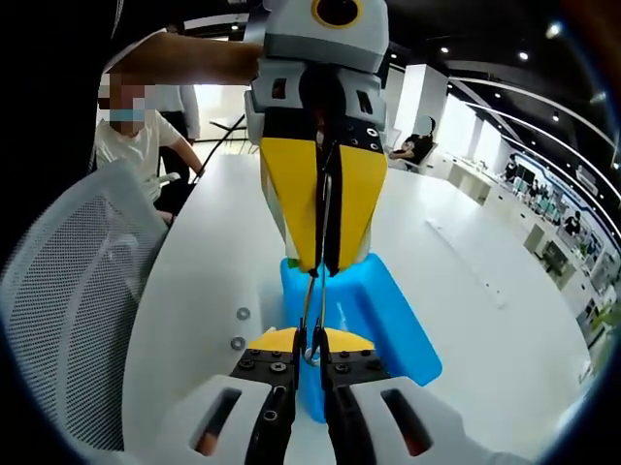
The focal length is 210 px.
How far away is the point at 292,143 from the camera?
0.239 feet

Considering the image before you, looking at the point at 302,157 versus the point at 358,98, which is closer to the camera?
the point at 302,157

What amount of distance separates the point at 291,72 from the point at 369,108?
0.167 feet

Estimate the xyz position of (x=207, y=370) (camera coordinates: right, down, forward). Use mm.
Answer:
(-101, 127, 146)

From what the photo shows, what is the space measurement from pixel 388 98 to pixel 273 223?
14.683 feet

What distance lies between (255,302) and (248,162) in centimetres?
54.7

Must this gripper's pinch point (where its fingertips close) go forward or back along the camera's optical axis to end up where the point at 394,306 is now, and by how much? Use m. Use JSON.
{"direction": "forward", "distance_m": 0.077}

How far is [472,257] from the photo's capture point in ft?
1.24

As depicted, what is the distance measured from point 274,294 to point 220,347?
92mm

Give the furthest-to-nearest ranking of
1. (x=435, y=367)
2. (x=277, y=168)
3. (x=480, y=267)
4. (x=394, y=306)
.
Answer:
(x=480, y=267) > (x=394, y=306) > (x=435, y=367) > (x=277, y=168)

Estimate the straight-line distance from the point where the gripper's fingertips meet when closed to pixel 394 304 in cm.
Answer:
11.5

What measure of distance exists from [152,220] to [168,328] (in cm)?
20.0

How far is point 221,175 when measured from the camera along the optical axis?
0.52 metres

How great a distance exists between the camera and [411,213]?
497 millimetres

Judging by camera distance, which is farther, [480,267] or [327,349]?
[480,267]

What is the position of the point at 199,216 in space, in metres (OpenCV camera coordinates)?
(-0.215, -0.040, 0.346)

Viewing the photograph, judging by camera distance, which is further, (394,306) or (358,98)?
(394,306)

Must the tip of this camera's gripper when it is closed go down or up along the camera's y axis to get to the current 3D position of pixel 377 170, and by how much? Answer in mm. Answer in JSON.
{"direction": "up", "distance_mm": 89}

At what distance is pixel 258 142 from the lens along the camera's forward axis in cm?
8.8

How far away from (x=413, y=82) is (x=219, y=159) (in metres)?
4.34

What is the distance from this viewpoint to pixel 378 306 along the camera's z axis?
0.744 feet

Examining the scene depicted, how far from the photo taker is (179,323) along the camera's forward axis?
179 mm

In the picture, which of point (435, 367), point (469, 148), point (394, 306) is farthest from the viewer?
point (469, 148)

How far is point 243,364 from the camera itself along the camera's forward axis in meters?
0.07

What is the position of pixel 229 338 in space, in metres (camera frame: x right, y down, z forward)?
(-0.086, 0.105, 0.182)

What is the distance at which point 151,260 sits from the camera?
25.6cm

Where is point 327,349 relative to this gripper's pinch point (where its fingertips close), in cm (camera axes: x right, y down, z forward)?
(0.2, -1.2, -4.4)
